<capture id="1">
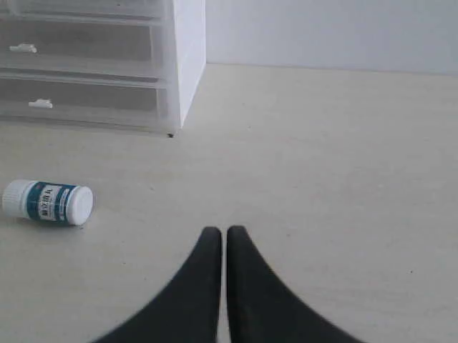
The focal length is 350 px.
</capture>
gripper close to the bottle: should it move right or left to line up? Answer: Left
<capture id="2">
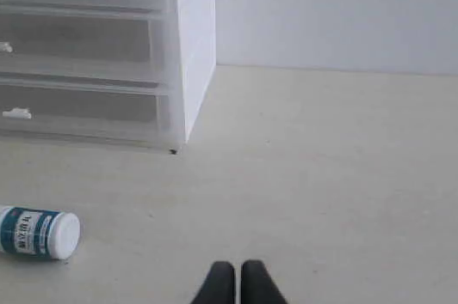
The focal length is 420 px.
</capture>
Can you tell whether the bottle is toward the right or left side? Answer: Left
